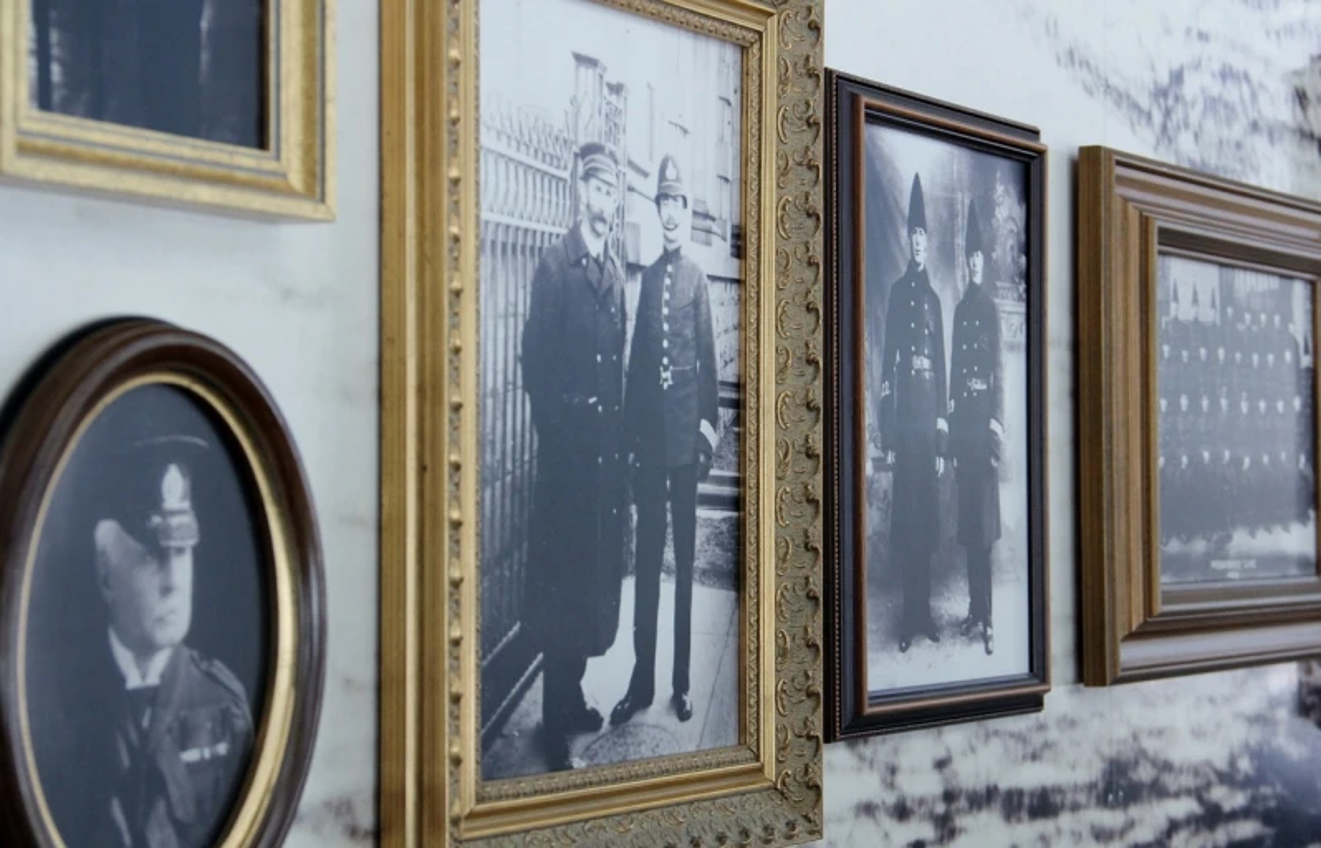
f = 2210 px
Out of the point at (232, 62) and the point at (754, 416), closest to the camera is the point at (232, 62).
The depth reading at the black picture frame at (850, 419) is 1374 mm.
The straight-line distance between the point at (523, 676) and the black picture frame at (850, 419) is 303 mm.
